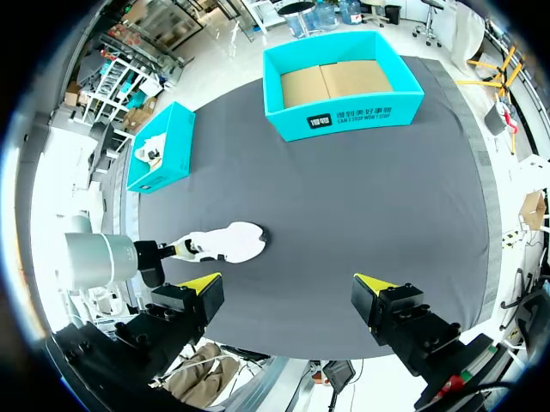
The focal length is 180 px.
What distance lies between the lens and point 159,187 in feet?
2.17

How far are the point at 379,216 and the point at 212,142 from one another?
0.59 metres

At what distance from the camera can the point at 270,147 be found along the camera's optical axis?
50.5cm

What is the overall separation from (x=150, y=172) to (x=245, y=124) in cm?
39.0

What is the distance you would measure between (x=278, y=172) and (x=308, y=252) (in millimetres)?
228

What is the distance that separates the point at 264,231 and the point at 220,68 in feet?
8.37

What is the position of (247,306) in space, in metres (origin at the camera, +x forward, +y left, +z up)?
(0.491, 0.128, -0.295)

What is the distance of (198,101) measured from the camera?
180.0 cm

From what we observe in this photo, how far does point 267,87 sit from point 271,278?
51.0cm

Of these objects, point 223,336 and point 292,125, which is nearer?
point 292,125

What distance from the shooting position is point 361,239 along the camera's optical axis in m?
0.41

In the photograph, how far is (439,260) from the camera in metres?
0.33

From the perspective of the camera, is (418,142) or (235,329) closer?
(418,142)

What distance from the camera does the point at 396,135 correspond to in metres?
0.39

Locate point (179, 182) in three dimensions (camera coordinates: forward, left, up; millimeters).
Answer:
(628, 442, 117)

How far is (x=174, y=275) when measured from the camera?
24.04 inches

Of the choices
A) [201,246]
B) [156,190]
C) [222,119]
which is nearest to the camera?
[201,246]

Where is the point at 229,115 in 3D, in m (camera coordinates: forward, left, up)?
(0.572, 0.219, 0.353)

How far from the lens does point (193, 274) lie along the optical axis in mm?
570

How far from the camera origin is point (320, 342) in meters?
0.41

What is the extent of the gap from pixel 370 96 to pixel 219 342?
89.3 cm

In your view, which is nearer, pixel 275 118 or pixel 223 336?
pixel 275 118

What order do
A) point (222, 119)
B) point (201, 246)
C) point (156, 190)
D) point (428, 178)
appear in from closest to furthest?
1. point (428, 178)
2. point (201, 246)
3. point (222, 119)
4. point (156, 190)
